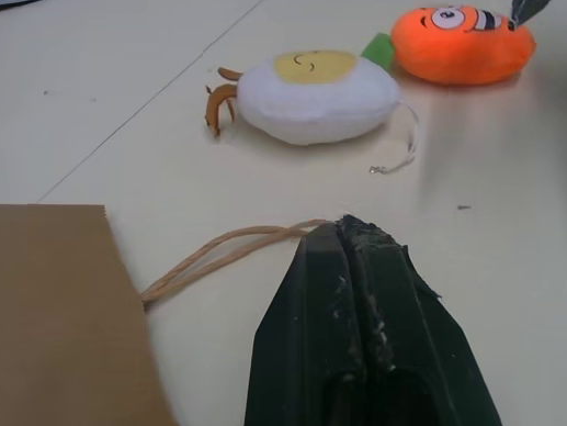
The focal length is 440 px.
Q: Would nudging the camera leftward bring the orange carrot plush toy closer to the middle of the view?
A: no
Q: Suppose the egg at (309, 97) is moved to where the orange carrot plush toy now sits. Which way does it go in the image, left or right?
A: right
